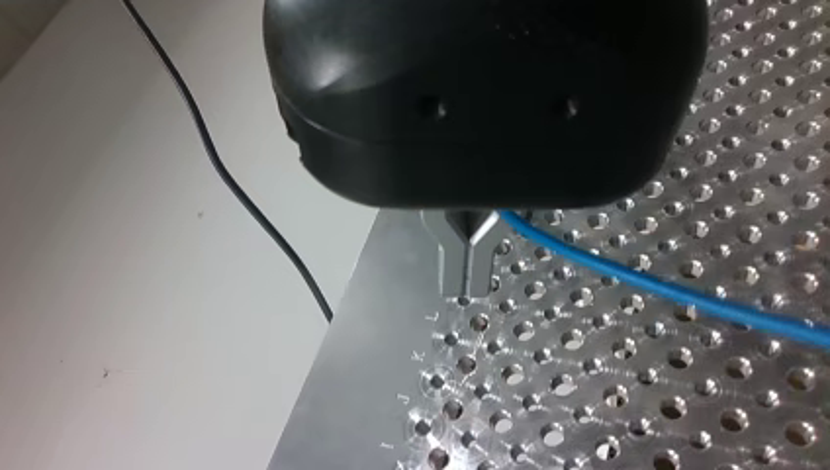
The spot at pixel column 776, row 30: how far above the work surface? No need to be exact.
about 0 cm
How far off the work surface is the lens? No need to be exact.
about 23 cm
